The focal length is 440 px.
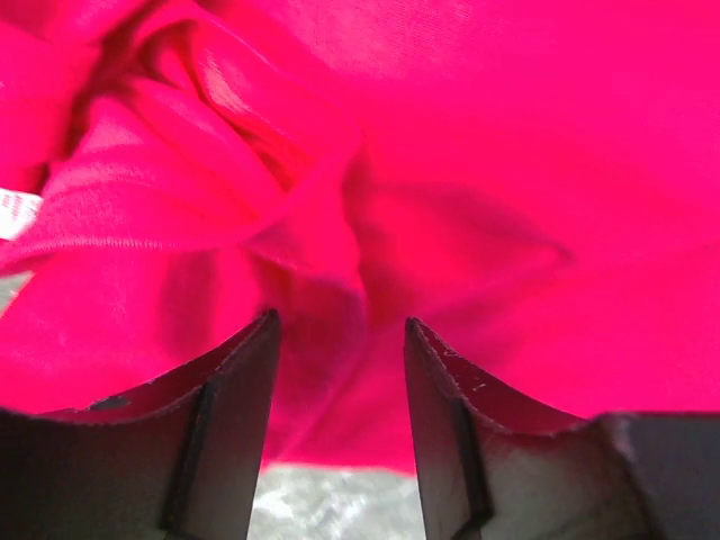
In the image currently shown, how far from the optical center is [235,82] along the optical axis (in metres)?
0.12

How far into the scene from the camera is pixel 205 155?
120 mm

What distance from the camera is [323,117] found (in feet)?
0.44

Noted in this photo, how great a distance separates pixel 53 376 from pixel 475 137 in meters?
0.14

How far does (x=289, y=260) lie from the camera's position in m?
0.12

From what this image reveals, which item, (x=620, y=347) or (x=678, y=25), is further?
(x=620, y=347)

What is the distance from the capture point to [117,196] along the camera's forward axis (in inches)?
3.99

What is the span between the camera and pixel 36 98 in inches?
4.03

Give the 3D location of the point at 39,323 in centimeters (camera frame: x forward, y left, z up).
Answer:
(12.0, 8.8, -1.4)

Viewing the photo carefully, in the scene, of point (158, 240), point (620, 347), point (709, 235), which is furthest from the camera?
point (620, 347)

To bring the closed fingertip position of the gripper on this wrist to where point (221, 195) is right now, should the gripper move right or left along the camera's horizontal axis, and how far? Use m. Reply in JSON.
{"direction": "left", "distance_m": 0.031}

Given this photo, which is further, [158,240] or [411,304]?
[411,304]

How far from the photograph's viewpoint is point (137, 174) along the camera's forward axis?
0.10 metres

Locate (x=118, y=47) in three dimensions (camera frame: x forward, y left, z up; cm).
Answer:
(10.7, 5.9, 5.5)

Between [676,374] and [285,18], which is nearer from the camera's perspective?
[285,18]

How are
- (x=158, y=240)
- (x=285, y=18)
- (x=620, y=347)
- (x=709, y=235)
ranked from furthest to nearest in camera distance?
(x=620, y=347) > (x=709, y=235) > (x=285, y=18) > (x=158, y=240)

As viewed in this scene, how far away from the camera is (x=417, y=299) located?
16.0 cm

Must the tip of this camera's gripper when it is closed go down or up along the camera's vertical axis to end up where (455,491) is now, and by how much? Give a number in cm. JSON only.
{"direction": "down", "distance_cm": 1.8}

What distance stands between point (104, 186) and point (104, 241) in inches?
0.57

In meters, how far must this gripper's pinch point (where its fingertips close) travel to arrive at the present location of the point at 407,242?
0.04

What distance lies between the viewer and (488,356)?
17.1cm

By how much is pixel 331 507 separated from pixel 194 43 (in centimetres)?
20.3

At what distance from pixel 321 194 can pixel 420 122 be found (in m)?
0.04

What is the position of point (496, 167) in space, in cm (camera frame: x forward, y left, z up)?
(14.1, -4.4, 3.4)

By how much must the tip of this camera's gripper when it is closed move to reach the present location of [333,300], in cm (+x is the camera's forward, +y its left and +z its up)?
(0.5, 0.3, 0.8)

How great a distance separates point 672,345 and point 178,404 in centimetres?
18.4

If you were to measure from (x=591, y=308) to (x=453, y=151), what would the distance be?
8.4 centimetres
